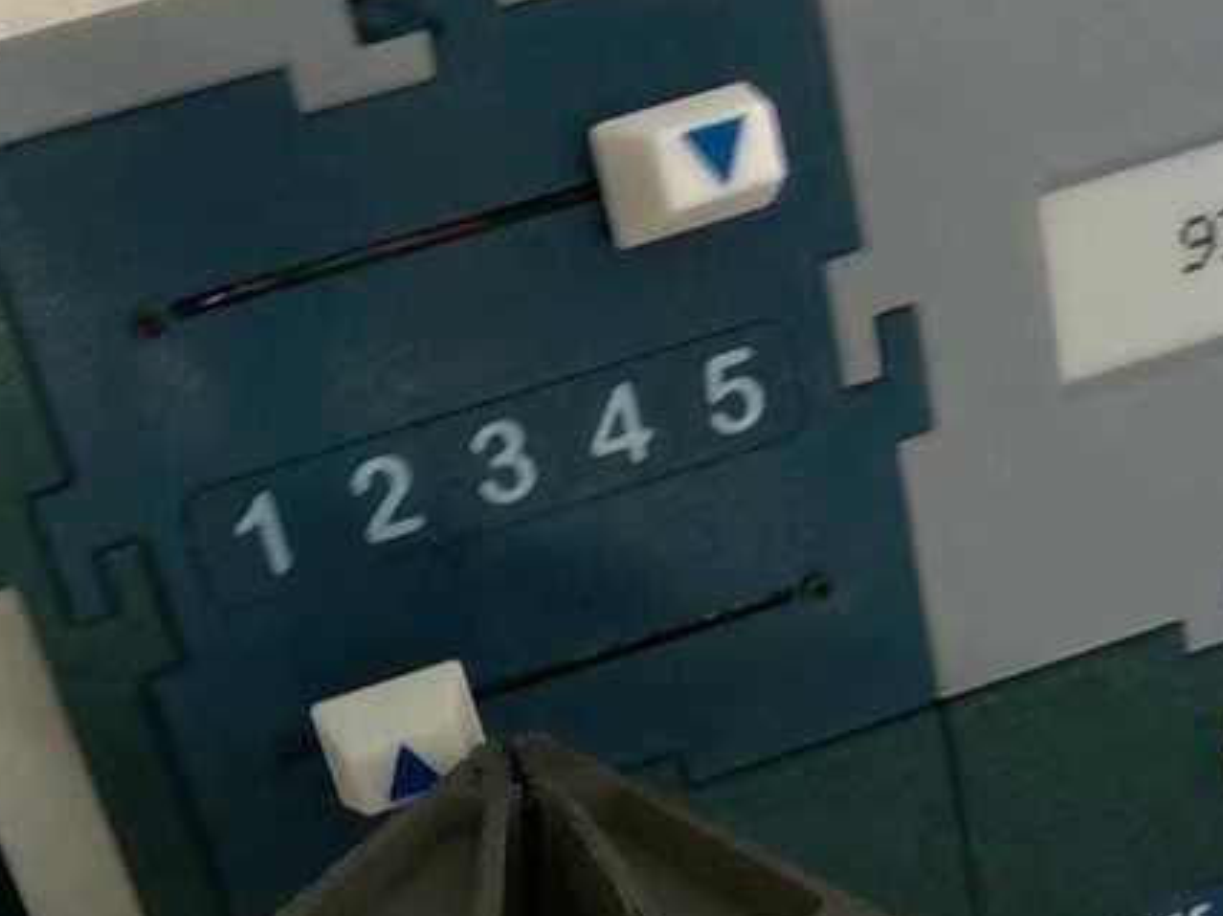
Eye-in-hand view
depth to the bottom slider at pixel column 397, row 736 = 14.6 centimetres.
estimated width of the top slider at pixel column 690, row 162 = 1.3 centimetres.
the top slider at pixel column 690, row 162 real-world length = 1.9 centimetres.
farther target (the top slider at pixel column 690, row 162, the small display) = The small display.
